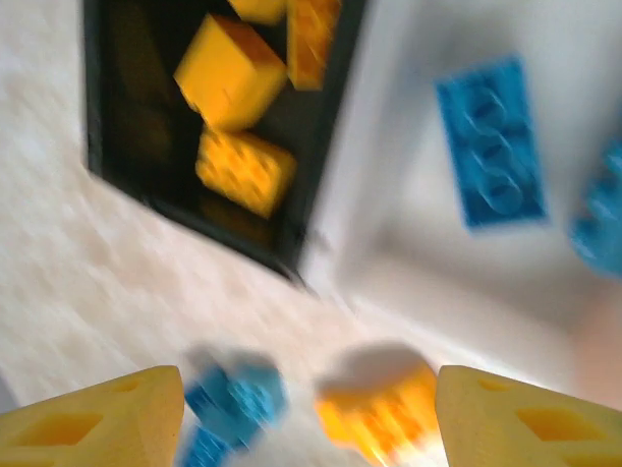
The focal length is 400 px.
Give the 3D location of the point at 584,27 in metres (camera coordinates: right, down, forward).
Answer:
(0.103, -0.077, 0.151)

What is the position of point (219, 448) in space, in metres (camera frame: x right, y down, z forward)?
(-0.063, 0.149, 0.274)

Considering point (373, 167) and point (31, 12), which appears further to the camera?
point (31, 12)

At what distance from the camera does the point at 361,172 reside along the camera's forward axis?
13.3 cm

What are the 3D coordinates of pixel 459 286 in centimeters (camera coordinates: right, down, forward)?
(7.5, 2.7, 20.3)

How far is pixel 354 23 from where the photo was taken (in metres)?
0.116

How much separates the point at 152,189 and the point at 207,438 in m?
0.176

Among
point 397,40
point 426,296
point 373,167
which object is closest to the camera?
point 397,40

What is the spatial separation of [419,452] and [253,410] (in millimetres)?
114

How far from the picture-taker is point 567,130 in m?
0.163

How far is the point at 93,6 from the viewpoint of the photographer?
0.156 meters

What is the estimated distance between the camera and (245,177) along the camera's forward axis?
0.216m

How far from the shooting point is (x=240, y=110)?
0.676ft

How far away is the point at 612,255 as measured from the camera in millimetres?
143

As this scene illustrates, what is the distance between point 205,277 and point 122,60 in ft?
0.521

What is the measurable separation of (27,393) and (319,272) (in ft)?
1.831

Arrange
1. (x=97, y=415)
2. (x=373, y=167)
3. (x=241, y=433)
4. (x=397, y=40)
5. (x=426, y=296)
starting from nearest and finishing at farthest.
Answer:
1. (x=97, y=415)
2. (x=397, y=40)
3. (x=373, y=167)
4. (x=426, y=296)
5. (x=241, y=433)

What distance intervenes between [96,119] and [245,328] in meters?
0.170

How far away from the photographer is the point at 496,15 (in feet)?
0.527

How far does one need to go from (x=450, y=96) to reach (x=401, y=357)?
151 millimetres

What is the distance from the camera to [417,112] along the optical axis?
0.564 feet

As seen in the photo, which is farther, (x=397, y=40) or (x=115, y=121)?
(x=115, y=121)

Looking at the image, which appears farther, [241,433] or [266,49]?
[241,433]
